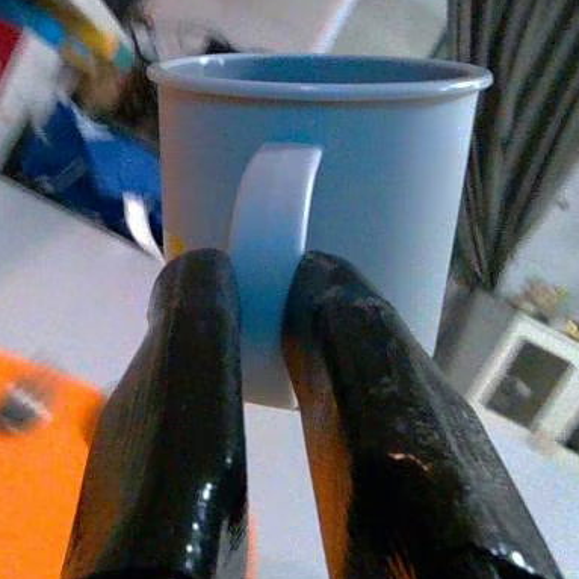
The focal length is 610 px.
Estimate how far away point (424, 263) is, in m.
0.134
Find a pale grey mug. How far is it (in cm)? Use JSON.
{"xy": [295, 153], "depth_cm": 10.8}
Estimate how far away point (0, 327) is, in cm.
41.3
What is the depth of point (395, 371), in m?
0.065
